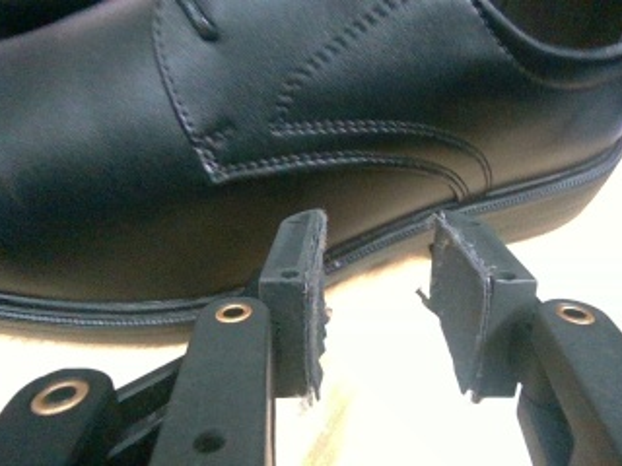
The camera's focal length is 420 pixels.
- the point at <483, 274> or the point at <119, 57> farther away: the point at <119, 57>
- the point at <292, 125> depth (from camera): 11.9 centimetres
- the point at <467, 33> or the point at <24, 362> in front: the point at <467, 33>
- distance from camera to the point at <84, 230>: 12.7 centimetres
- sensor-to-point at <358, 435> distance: 12.8 centimetres
